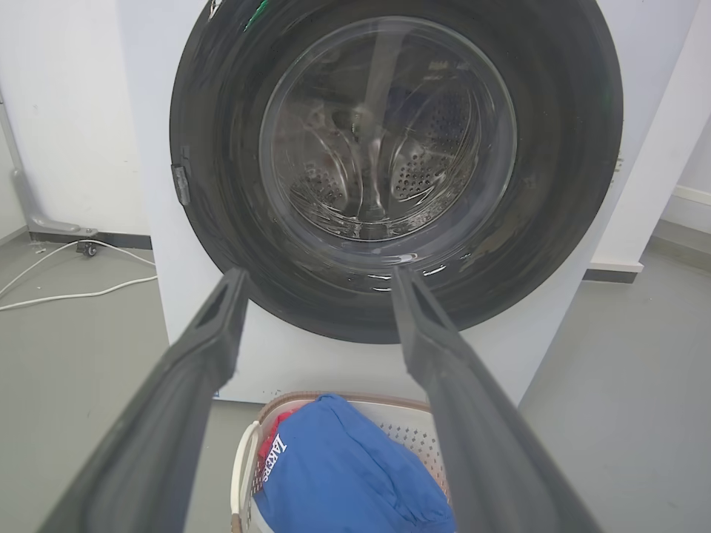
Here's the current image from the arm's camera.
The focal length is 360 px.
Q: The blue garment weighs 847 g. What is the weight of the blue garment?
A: The blue garment weighs 847 g.
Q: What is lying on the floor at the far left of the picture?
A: A white cable
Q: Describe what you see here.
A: Two gripper fingers reach toward a white front-loading washing machine with a round dark door, with a basket of blue and red fabric on the grey floor in front of it.
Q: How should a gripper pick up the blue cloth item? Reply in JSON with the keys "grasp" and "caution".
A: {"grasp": "Pinch a raised fold of the fabric from above and lift it straight up", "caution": "Avoid catching the rim or handle, or dragging other items along"}
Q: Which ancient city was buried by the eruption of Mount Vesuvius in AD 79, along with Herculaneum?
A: Pompeii
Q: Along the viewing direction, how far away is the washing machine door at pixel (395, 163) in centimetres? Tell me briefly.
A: Looks like 48.5 centimeters.
